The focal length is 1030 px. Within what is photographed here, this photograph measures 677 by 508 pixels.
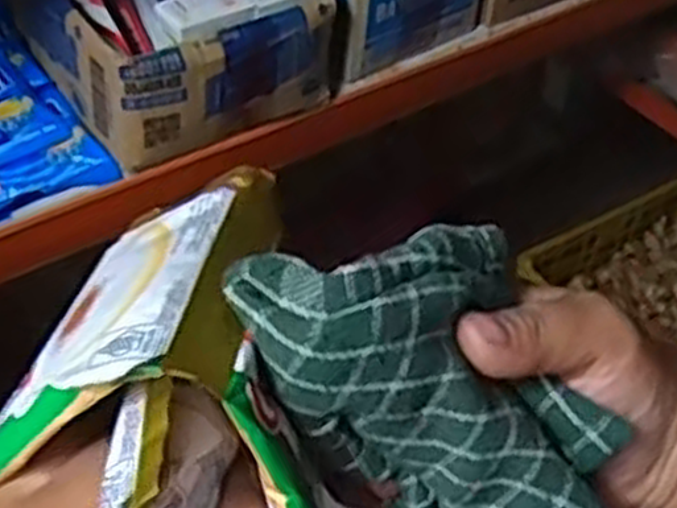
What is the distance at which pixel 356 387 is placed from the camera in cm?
25.1

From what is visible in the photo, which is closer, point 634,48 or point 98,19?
point 98,19

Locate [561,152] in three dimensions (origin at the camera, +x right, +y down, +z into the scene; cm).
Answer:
(47.6, -21.7, 218.4)

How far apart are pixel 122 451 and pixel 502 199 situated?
200.4 centimetres

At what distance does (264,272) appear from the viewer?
0.832ft

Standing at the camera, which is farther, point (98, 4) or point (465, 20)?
point (465, 20)

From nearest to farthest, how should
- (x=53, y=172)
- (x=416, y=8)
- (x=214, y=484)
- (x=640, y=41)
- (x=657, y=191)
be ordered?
(x=214, y=484) → (x=53, y=172) → (x=416, y=8) → (x=640, y=41) → (x=657, y=191)

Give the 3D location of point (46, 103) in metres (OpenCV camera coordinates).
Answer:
(-0.212, -0.110, 0.754)

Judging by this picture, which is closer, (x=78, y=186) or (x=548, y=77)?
(x=78, y=186)

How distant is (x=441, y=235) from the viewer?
0.27 meters

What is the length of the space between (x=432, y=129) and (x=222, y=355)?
193.2 centimetres

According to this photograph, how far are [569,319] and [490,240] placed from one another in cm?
3.2

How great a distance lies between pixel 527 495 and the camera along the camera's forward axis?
0.29 metres

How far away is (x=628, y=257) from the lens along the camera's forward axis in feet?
6.19

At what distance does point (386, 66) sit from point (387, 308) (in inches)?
24.87

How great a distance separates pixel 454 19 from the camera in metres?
0.88

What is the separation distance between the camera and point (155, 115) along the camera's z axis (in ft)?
2.33

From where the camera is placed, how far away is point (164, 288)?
0.26m

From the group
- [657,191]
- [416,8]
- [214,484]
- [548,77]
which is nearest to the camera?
[214,484]

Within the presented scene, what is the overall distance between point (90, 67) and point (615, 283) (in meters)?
1.32

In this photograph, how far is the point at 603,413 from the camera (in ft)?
0.96

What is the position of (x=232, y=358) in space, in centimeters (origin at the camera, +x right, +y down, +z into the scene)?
(-2.5, 2.5, 24.9)
